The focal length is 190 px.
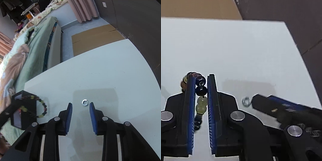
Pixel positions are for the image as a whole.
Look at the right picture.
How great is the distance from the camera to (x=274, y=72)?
321 millimetres

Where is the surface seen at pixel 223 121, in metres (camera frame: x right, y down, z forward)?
(-0.008, 0.020, 0.089)

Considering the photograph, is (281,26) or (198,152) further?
(281,26)

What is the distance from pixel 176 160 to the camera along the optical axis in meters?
0.185

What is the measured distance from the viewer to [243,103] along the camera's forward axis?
263mm

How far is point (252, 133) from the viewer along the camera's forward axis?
8.0cm

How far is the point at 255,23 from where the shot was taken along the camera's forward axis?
34.3 centimetres

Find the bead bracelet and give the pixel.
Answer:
[201, 101]

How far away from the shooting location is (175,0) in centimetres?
81.8

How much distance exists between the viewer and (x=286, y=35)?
0.382 m

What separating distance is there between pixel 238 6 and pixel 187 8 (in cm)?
33.8

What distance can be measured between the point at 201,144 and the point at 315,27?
671 millimetres

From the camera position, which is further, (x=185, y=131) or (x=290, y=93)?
(x=290, y=93)

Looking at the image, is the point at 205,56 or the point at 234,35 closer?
the point at 205,56

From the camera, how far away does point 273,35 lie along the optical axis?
1.179ft

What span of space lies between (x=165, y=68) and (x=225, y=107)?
0.479ft

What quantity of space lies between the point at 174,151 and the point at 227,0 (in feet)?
3.558

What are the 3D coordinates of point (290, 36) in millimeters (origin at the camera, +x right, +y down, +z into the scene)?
(108, -90, 388)
